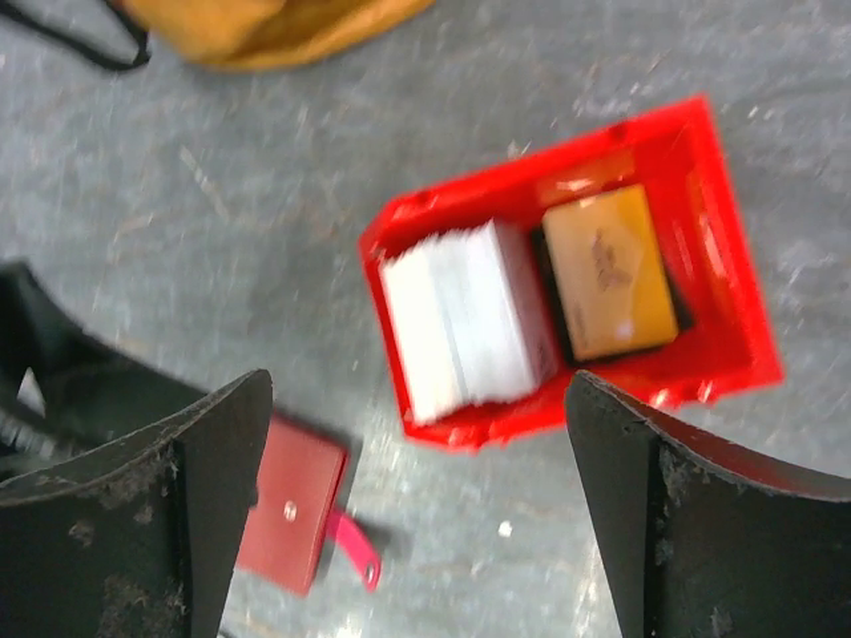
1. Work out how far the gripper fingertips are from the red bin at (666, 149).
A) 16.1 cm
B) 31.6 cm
A
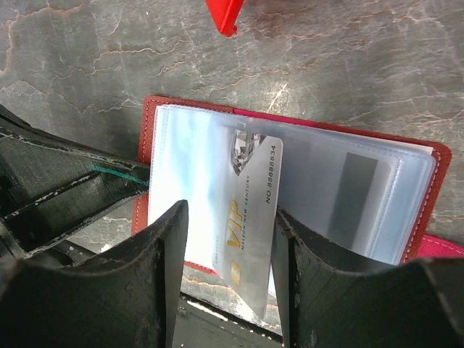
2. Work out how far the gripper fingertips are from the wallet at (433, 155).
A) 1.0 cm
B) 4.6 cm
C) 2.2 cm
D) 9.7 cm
D
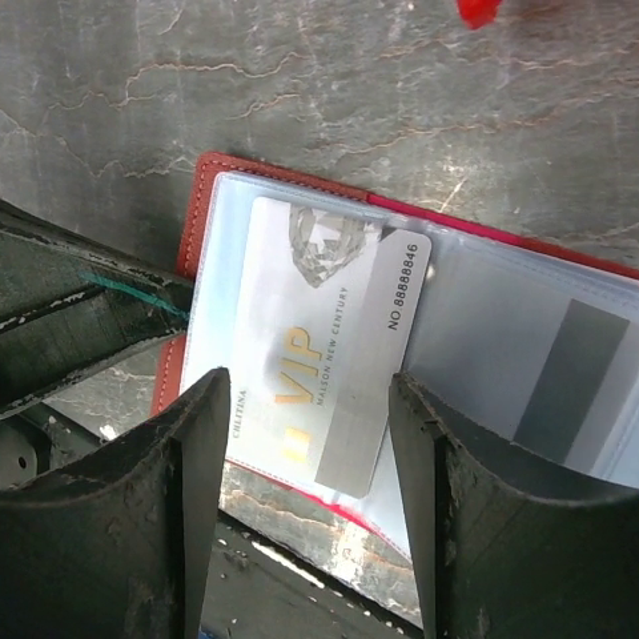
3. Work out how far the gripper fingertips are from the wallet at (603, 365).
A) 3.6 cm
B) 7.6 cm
B
